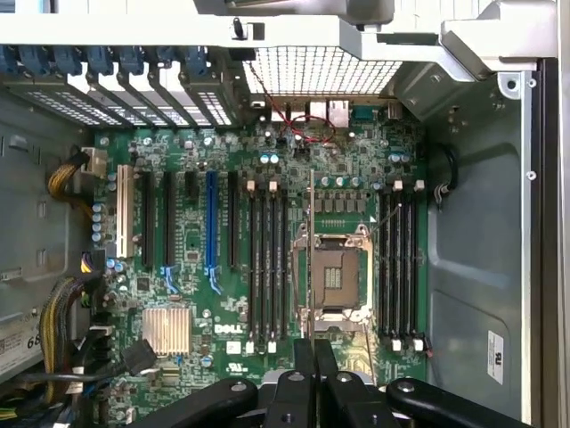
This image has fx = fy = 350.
Prompt: How far does the camera sit from pixel column 419, row 56?
Response: Pixel column 419, row 56 sits about 20.3 centimeters away.

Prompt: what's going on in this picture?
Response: a black gripper is reaching into an open computer case with a motherboard, slots and bundles of cables inside.

Prompt: Using depth, how far is pixel column 212, row 28 from pixel column 268, row 218?
Response: About 18.3 centimeters apart.

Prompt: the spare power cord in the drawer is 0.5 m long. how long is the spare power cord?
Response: the spare power cord is 0.5 m long.

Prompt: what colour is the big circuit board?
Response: the circuit board is green.

Prompt: Pick the farther one: pixel column 175, row 162 or pixel column 399, row 94.
Response: That would be pixel column 175, row 162.

